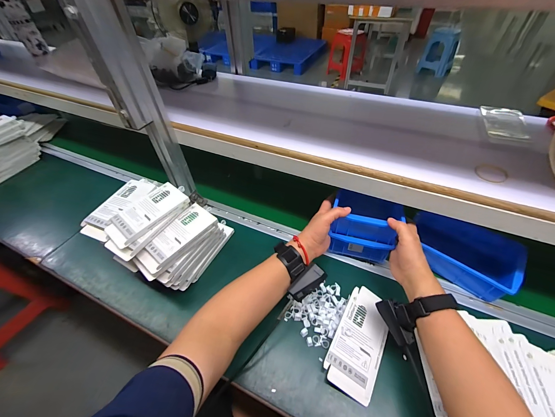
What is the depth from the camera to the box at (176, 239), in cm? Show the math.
Edge pixels: (147, 267), (208, 212)
True size across the line of sight ≈ 16.5 cm
Size in the image = sqrt((208 - 147)^2 + (267 - 212)^2) = 82 px
Focal length ≈ 250 px
Depth = focal length * true size / size in the image = 250 * 16.5 / 82 = 50.3 cm
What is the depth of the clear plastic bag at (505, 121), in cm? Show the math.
Edge pixels: (480, 107), (530, 139)
True size across the line of sight ≈ 11.9 cm
Size in the image = sqrt((530 - 480)^2 + (139 - 107)^2) = 59 px
Depth = focal length * true size / size in the image = 250 * 11.9 / 59 = 50.4 cm
